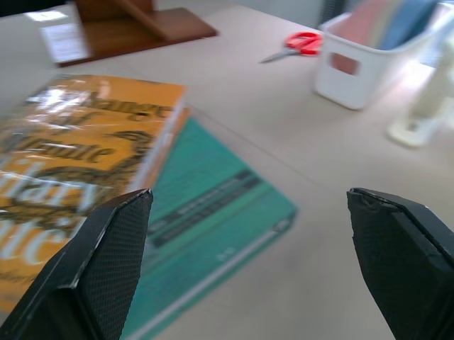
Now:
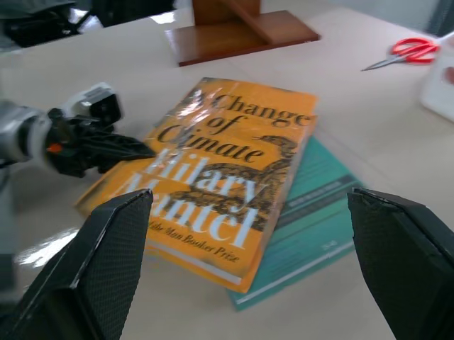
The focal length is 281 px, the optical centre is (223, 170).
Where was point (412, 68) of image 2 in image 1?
[307, 59]
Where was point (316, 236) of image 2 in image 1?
[210, 246]
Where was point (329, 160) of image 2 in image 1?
[225, 155]
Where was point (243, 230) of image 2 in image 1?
hidden
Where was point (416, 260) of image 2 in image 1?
on the gripper
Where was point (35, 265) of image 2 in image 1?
out of view
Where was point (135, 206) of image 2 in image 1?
on the gripper
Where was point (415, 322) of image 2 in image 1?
on the gripper
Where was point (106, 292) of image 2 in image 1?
on the gripper
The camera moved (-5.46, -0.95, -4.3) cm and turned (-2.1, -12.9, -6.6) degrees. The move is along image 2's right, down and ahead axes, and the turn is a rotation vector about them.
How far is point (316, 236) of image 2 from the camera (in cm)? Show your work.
Same point in image 1: (210, 246)
Lens distortion: small
Corrected for the turn = (210, 246) rotated by (2.1, 12.9, 6.6) degrees = (265, 238)
Shift in x = 265 - 316 = -51 px
Pixels from centre = 265 - 223 = 42 px
Depth = (focal length * move right - pixels from centre * move ahead) / shift = (281 * (-5.46) - 42 * (-4.3)) / (-51) = (-1534.26 - (-180.6)) / (-51) = -1353.66 / (-51) = 26.5 cm
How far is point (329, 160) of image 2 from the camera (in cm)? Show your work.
Same point in image 1: (225, 155)
Lens distortion: small
Corrected for the turn = (225, 155) rotated by (2.1, 12.9, 6.6) degrees = (292, 148)
Shift in x = 292 - 329 = -37 px
Pixels from centre = 292 - 223 = 69 px
Depth = (focal length * move right - pixels from centre * move ahead) / shift = (281 * (-5.46) - 69 * (-4.3)) / (-37) = (-1534.26 - (-296.7)) / (-37) = -1237.56 / (-37) = 33.4 cm
